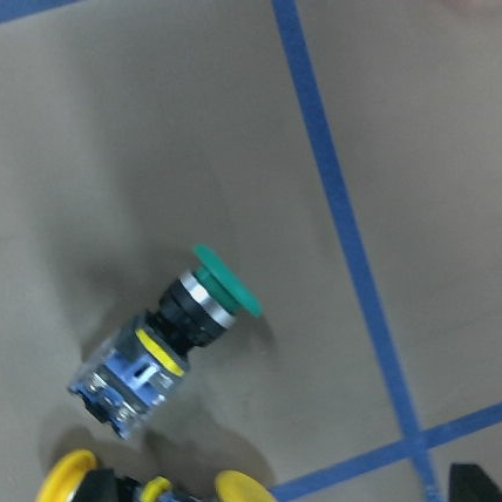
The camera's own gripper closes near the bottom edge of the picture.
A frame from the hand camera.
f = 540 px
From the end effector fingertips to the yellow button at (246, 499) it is 3 in.
